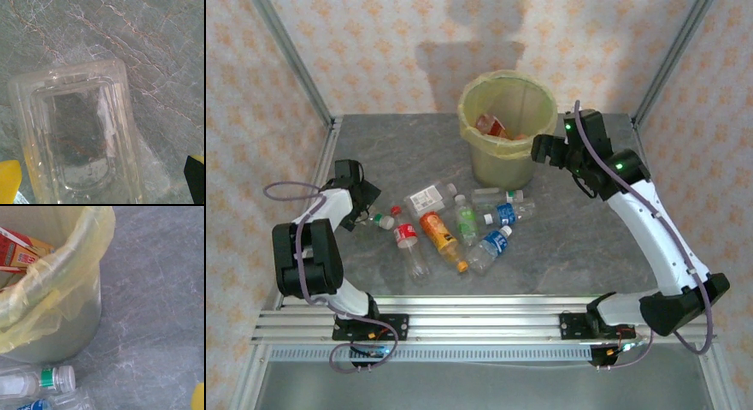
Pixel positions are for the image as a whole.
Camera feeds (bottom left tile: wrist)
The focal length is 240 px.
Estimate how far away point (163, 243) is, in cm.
48.0
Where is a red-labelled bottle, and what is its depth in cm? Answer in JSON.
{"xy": [5, 247], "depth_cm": 35.3}
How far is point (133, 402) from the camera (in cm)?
37.4
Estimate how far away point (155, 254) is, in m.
0.47
